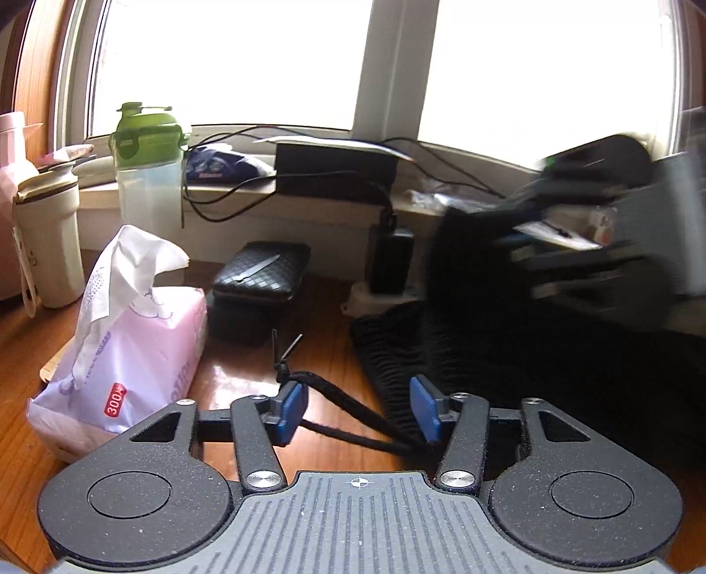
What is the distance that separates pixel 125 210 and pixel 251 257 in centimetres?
14.8

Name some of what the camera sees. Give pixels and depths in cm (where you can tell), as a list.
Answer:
- pink tissue pack (128, 353): 16.3 cm
- cream tumbler (49, 239)
- black case (260, 274): 29.3 cm
- green-lidded bottle (148, 172): 25.8 cm

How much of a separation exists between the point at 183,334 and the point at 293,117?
0.401 metres

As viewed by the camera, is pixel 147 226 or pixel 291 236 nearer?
pixel 147 226

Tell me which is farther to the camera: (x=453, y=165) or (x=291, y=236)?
(x=453, y=165)

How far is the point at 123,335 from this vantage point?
16.8cm

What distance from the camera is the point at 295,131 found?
45.3 cm

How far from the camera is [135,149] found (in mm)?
233

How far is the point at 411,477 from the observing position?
0.061 metres

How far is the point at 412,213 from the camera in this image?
13.75 inches

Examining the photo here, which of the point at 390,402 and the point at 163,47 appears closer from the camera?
the point at 390,402

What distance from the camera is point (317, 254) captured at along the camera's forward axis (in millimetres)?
394

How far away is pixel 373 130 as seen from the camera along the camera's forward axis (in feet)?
1.431

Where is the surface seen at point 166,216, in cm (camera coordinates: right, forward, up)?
(-21.0, 30.9, 9.1)

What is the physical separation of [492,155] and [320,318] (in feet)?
1.200

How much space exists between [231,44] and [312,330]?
499mm

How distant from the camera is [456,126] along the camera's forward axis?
437 millimetres

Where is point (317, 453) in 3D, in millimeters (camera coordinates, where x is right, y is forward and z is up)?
(-29, 207, -104)
